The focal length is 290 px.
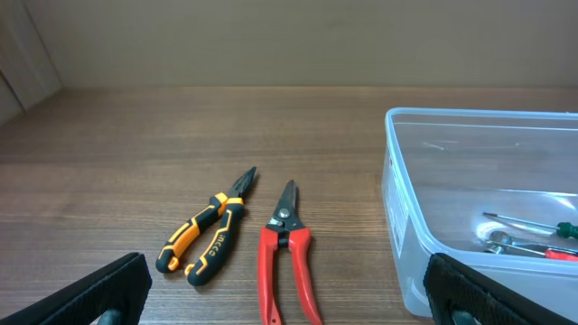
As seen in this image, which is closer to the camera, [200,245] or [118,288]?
[118,288]

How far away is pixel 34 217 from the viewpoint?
0.332 metres

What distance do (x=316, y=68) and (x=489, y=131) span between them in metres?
0.362

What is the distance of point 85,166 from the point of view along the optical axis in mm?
408

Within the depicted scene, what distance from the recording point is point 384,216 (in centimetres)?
32.1

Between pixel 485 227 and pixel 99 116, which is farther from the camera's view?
pixel 99 116

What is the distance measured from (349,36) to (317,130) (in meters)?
0.213

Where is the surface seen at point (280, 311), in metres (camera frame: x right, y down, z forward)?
(-0.008, 0.123, 0.241)

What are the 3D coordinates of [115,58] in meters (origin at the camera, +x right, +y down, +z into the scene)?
(-0.363, -0.218, 0.602)

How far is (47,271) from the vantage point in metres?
0.276

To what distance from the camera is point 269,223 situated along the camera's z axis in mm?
303

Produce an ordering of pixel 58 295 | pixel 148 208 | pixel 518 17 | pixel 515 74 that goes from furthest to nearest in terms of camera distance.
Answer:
1. pixel 515 74
2. pixel 518 17
3. pixel 148 208
4. pixel 58 295

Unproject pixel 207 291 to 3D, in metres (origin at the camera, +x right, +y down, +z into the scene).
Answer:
(-0.073, 0.113, 0.257)

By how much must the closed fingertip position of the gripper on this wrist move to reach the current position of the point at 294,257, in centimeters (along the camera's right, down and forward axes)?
(0.5, 5.3, 17.4)

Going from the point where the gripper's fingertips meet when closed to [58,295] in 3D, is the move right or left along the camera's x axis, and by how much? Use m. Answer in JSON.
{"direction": "left", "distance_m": 0.051}

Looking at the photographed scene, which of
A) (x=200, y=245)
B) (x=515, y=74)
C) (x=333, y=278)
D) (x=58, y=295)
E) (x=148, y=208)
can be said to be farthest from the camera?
(x=515, y=74)

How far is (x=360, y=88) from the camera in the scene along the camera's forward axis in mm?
587

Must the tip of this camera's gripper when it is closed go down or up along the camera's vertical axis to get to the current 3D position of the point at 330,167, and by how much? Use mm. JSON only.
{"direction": "up", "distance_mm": 28}

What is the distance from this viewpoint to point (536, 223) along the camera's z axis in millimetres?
304

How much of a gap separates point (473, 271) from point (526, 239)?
28.8 cm

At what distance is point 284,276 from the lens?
266mm

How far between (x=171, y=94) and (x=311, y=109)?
292 mm

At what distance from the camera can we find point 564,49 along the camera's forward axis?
0.532 meters

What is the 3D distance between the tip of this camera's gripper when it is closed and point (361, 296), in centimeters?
18.4

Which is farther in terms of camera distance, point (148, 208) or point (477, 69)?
point (477, 69)

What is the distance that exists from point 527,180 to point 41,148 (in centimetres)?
66.8

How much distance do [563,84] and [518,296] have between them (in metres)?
0.722
